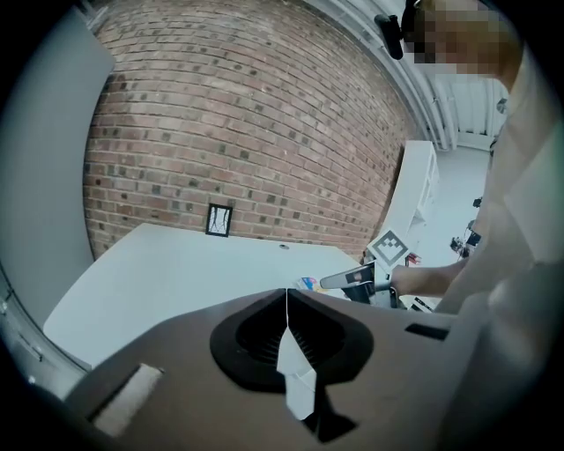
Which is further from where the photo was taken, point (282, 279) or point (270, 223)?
point (270, 223)

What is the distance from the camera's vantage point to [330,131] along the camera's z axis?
68.9cm

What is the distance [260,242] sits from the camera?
0.707 meters

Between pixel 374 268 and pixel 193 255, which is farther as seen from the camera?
pixel 193 255

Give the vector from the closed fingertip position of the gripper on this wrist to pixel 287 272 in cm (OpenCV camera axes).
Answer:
(0.4, 14.5, 41.0)

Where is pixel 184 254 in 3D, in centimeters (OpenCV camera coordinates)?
(-36.6, 11.2, 41.6)

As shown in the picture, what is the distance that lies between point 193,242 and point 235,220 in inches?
9.17

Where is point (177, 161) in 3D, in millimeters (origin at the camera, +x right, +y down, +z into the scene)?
(-469, -273, 462)

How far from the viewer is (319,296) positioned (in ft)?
0.299

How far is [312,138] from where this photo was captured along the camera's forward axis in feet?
2.177

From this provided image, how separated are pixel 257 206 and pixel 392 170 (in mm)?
1344

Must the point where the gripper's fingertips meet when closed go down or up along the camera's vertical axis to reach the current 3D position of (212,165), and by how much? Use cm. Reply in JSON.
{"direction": "up", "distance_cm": 31.8}

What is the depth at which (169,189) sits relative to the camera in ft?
1.595

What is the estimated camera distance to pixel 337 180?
830mm

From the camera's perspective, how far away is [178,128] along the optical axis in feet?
1.344

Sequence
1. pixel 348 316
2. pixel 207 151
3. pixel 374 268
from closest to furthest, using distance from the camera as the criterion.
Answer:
pixel 348 316 < pixel 374 268 < pixel 207 151

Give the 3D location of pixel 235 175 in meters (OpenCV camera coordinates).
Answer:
(-0.230, -0.227, 0.589)

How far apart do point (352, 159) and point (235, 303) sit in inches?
40.39

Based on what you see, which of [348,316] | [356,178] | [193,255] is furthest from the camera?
[356,178]

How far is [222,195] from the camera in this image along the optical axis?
59.7 cm

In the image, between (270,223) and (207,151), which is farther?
(270,223)

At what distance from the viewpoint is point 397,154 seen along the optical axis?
40.21 inches

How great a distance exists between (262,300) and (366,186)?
1.165 metres

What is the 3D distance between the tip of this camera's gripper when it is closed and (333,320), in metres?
0.053

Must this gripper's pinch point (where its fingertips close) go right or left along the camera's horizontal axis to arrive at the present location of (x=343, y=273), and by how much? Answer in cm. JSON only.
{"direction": "right", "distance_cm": 11.4}

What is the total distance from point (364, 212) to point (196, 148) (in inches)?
49.36

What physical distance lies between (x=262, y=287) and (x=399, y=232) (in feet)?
4.148
